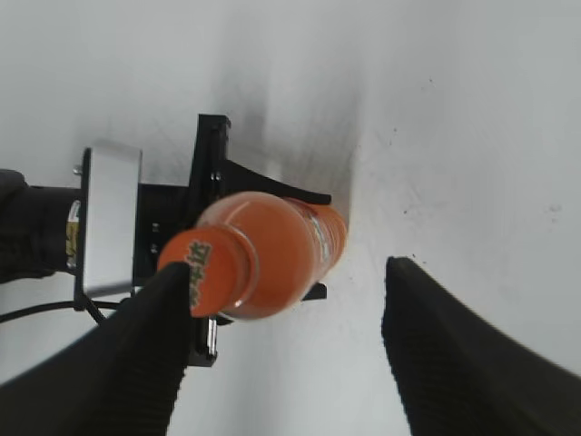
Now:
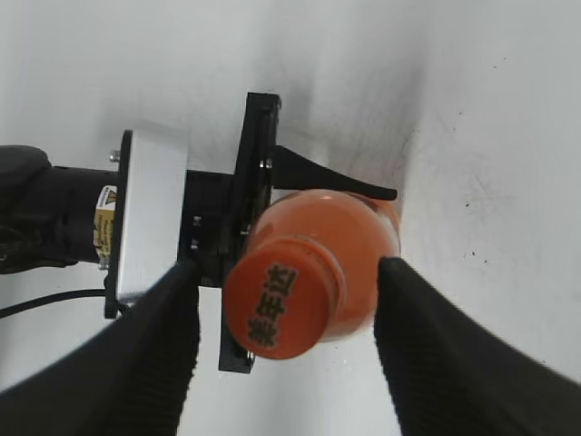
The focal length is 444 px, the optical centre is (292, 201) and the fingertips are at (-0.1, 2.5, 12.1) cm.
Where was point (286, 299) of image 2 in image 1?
[203, 268]
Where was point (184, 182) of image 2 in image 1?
[137, 190]
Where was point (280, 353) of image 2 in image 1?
[201, 311]
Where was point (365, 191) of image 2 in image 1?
[303, 197]
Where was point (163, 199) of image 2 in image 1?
[120, 204]
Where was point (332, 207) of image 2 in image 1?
[255, 203]
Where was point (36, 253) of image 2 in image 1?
[15, 266]
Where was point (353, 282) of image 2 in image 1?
[268, 262]
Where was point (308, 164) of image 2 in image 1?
[251, 175]
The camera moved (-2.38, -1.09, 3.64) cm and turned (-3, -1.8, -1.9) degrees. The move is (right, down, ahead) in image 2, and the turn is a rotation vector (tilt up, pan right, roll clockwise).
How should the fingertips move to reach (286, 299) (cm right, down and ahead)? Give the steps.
Same point in image 1: (203, 268)
Lens distortion: small
Corrected for the turn = (203, 268) rotated by (3, 1.8, 1.9) degrees = (216, 241)
Shift in x = 216 - 286 = -70 px
Pixels from centre = 216 - 292 = -76 px
Depth = (focal length · move right - pixels from centre · move ahead) / shift = (444 · (-2.38) - (-76) · 3.64) / (-70) = (-1056.72 - (-276.64)) / (-70) = -780.08 / (-70) = 11.1 cm
Right of the camera = (x - centre x) · depth / focal length = (286 - 292) · 11.1 / 444 = -0.1 cm
Down from the camera = (y - centre y) · depth / focal length = (299 - 201) · 11.1 / 444 = 2.4 cm
From the fingertips = (right, down, depth) - fingertips = (-0.1, 2.4, 11.1) - (-0.1, 2.5, 12.1) = (0.0, -0.1, -1.0) cm
If I closed now, would that point be between the fingertips? yes
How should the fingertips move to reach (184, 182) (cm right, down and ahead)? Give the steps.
Same point in image 1: (137, 190)
Lens distortion: small
Corrected for the turn = (137, 190) rotated by (3, 1.8, 1.9) degrees = (153, 162)
Shift in x = 153 - 184 = -31 px
Pixels from centre = 153 - 292 = -139 px
Depth = (focal length · move right - pixels from centre · move ahead) / shift = (444 · (-2.38) - (-139) · 3.64) / (-31) = (-1056.72 - (-505.96)) / (-31) = -550.76 / (-31) = 17.8 cm
Right of the camera = (x - centre x) · depth / focal length = (184 - 292) · 17.8 / 444 = -4.3 cm
Down from the camera = (y - centre y) · depth / focal length = (182 - 201) · 17.8 / 444 = -0.8 cm
From the fingertips = (right, down, depth) - fingertips = (-4.3, -0.8, 17.8) - (-0.1, 2.5, 12.1) = (-4.2, -3.3, 5.7) cm
If I closed now, would that point be between the fingertips? no
